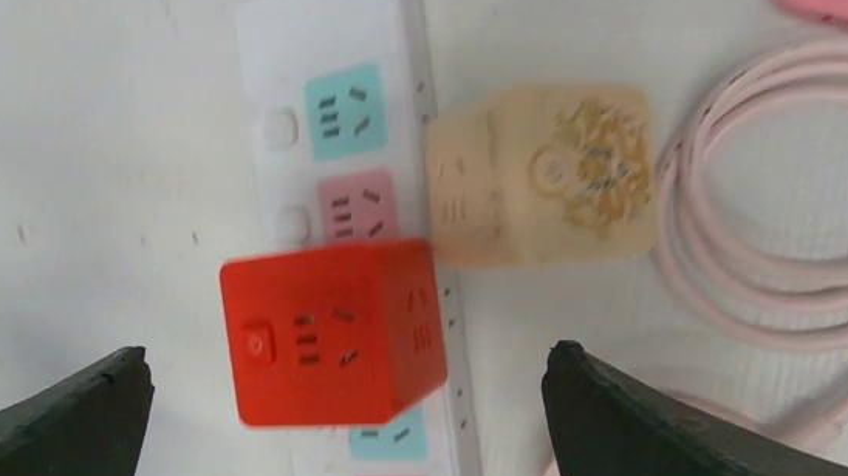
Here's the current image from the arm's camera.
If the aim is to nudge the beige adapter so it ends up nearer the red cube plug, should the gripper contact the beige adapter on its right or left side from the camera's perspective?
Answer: Right
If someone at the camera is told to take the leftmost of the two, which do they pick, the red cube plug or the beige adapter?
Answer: The red cube plug
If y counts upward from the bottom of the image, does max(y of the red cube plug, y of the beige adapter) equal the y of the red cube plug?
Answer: No
